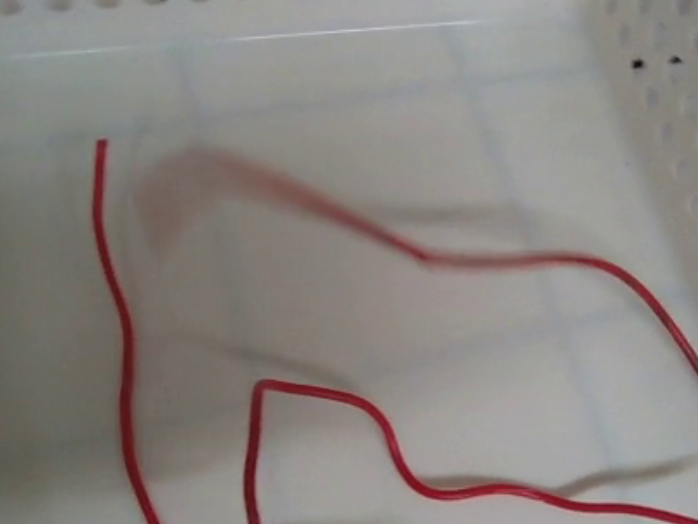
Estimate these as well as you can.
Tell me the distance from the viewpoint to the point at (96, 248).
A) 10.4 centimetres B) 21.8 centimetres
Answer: B
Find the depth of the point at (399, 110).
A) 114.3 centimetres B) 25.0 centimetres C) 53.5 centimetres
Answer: B
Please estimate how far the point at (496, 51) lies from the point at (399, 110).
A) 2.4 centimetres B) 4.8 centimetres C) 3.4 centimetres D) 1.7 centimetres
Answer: B
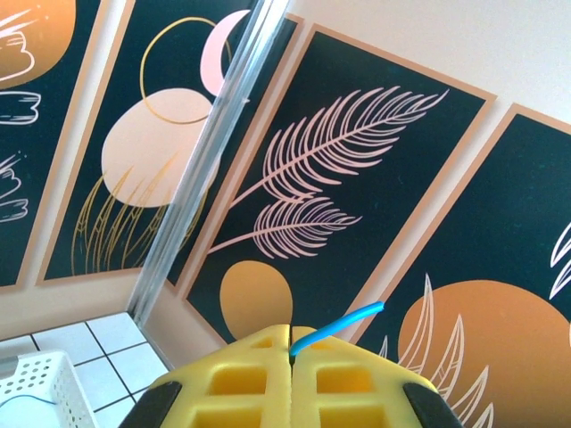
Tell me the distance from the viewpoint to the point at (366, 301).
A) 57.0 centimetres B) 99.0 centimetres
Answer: A
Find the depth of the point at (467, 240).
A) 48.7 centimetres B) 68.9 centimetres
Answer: A
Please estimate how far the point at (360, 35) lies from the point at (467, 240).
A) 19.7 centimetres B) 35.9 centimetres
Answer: B
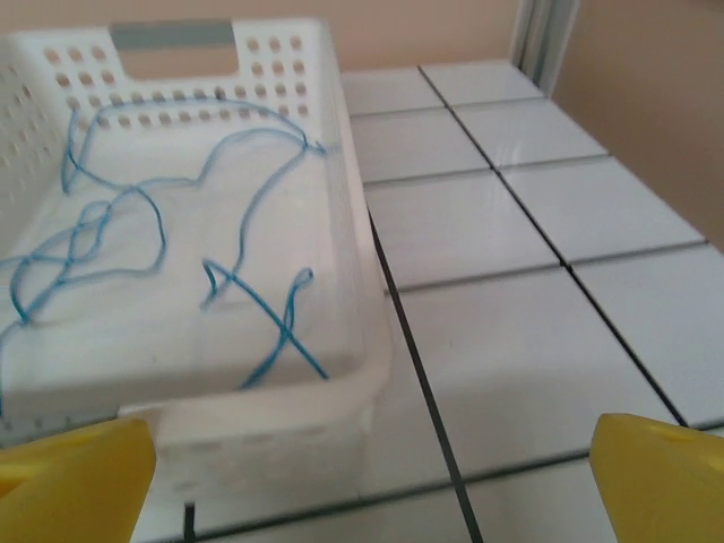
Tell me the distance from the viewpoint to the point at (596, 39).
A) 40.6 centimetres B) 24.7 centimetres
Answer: A
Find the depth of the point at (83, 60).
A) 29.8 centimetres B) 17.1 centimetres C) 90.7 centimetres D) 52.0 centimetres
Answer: A
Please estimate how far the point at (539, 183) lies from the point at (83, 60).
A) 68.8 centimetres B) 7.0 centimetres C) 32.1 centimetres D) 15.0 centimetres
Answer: C
